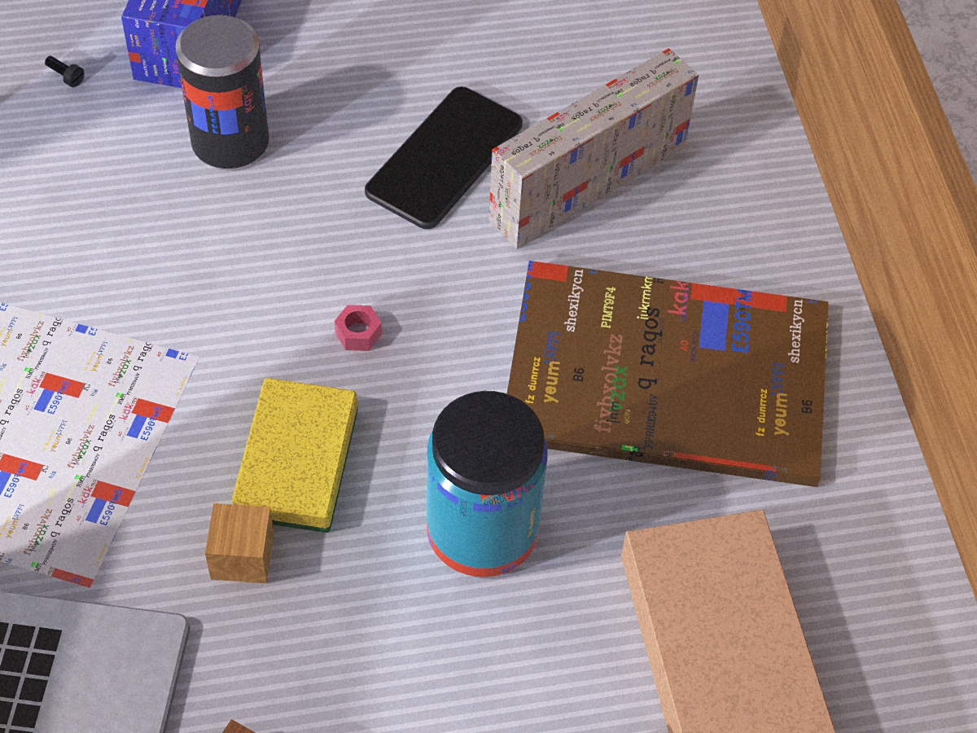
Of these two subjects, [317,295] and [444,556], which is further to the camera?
[317,295]

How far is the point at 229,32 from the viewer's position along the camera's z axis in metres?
1.401

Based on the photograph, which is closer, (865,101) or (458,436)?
(458,436)

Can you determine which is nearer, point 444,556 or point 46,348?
point 444,556

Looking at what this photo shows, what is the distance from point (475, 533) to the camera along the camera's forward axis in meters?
1.216

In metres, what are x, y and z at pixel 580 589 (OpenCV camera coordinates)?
(0.067, 0.162, 1.275)

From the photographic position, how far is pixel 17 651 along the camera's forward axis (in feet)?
4.000

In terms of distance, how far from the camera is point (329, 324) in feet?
4.581

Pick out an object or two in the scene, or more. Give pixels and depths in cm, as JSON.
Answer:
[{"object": "jar", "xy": [485, 483], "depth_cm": 116.7}, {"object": "sponge", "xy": [297, 453], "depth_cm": 130.0}]

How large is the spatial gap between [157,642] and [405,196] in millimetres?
438

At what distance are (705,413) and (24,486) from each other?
517mm

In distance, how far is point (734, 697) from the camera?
3.905 feet

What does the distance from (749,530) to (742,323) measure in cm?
20.3

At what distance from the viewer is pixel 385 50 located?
61.48 inches

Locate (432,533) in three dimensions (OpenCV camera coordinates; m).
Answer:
(-0.040, 0.120, 1.262)

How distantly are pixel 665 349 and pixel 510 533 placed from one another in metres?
0.236

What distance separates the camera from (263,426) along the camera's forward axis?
1.312 meters

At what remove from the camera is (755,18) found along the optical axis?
159.9cm
